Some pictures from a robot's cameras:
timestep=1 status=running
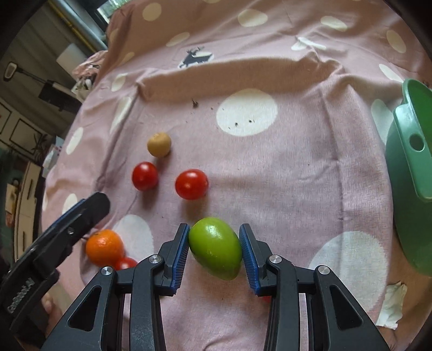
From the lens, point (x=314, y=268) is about 99 millimeters away.
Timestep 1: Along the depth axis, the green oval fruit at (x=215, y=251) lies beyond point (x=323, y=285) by 45 millimeters.
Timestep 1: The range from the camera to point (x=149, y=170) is 156 millimeters.
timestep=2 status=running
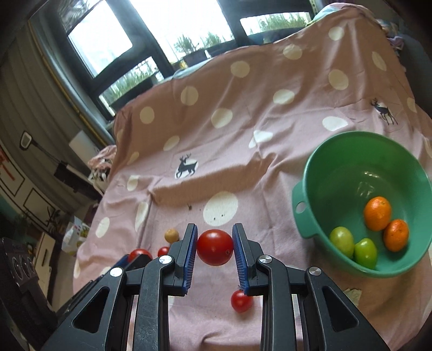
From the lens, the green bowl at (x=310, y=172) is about 184 millimeters away.
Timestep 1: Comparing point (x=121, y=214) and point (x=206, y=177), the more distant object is point (x=121, y=214).
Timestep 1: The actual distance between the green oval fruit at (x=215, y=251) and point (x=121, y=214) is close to 131 millimeters.
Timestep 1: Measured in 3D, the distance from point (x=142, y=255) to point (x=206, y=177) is 102 millimeters.
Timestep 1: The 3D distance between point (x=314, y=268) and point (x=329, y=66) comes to 212 millimeters.
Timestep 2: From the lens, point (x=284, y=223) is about 207 millimeters away.
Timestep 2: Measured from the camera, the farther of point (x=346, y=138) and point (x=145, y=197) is point (x=145, y=197).
